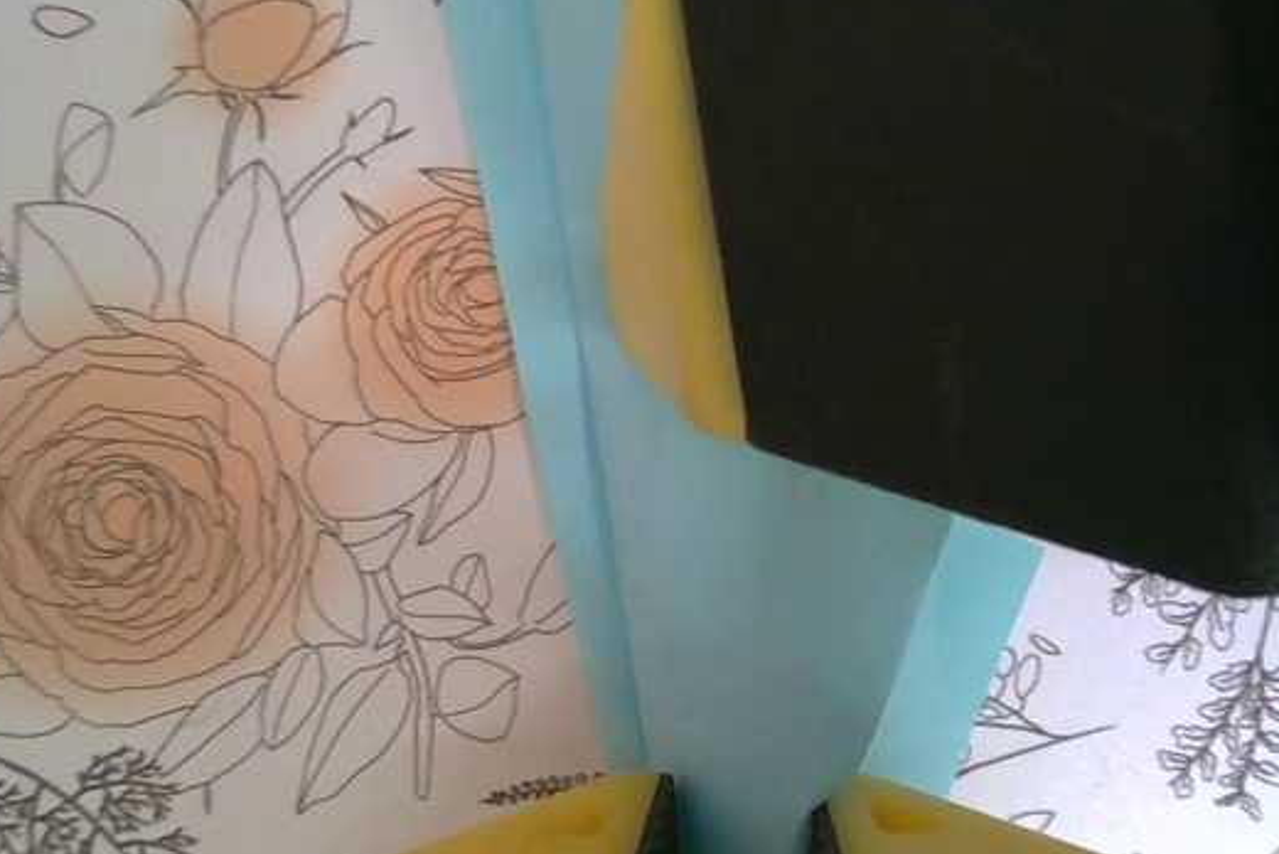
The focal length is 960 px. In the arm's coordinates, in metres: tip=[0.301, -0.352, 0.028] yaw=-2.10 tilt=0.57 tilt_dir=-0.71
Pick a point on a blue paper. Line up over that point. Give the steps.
Blue paper: at (780, 618)
Spot straight below the gripper: (737, 807)
Offset right in the image ≈ 0.005 m
Offset up in the image ≈ 0.018 m
Image right, in the arm's axes = (cos(yaw), sin(yaw)) = (cos(-2.10), sin(-2.10)) = (-0.505, -0.863)
Image up, in the arm's axes = (-sin(yaw), cos(yaw)) = (0.863, -0.505)
Move = offset right × image right + offset up × image up = 0.005 × (-0.505, -0.863) + 0.018 × (0.863, -0.505) = (0.013, -0.013) m
New position = tip + move = (0.301, -0.352) + (0.013, -0.013) = (0.314, -0.365) m
Length of the move = √(0.013² + (-0.013)²) = 0.018 m
Lined up before moving (within 0.02 m)? 0.018 < 0.02, so yes
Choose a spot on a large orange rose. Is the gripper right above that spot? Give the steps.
Large orange rose: at (131, 532)
Spot straight below the gripper: (737, 807)
Offset right in the image ≈ -0.064 m
Offset up in the image ≈ 0.028 m
Image right, in the arm's axes = (cos(yaw), sin(yaw)) = (cos(-2.10), sin(-2.10)) = (-0.505, -0.863)
Image up, in the arm's axes = (-sin(yaw), cos(yaw)) = (0.863, -0.505)
Move = offset right × image right + offset up × image up = -0.064 × (-0.505, -0.863) + 0.028 × (0.863, -0.505) = (0.056, 0.041) m
New position = tip + move = (0.301, -0.352) + (0.056, 0.041) = (0.357, -0.311) m
Length of the move = √(0.056² + 0.041²) = 0.069 m
Lined up (within 0.02 m)? 0.069 ≥ 0.02, so no
